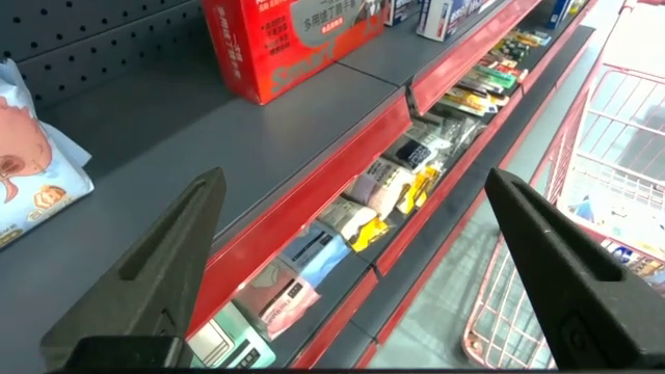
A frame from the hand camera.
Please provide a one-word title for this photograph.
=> Supermarket
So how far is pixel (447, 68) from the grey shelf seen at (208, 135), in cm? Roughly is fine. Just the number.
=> 31
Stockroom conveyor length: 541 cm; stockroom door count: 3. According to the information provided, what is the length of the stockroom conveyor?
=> 541 cm
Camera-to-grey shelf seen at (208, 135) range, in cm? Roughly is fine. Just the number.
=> 34
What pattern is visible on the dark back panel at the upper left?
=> Rows of small round holes
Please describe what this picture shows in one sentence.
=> Two dark gripper fingers extend in front of store shelves with red edges that hold packaged goods, while a wire shopping cart stands on the floor to the right.
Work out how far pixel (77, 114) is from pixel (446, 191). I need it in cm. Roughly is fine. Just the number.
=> 76
